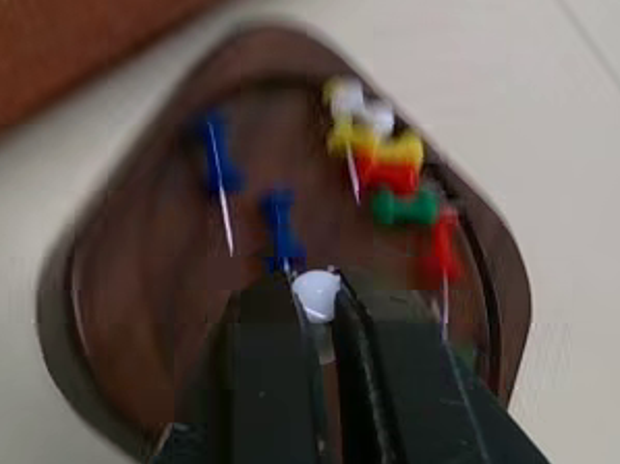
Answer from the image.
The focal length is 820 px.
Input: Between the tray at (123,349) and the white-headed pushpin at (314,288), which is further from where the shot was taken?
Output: The tray is farther.
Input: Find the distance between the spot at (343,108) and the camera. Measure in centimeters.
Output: Estimated at 16.5 cm.
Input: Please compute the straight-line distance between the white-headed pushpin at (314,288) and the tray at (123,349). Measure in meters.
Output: My estimate is 0.040 m.
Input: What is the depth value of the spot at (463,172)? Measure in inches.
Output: Maybe 8.1 in.
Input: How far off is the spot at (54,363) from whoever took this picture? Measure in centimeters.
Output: That's 11.9 cm.
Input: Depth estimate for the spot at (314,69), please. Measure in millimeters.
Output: Its depth is about 167 mm.
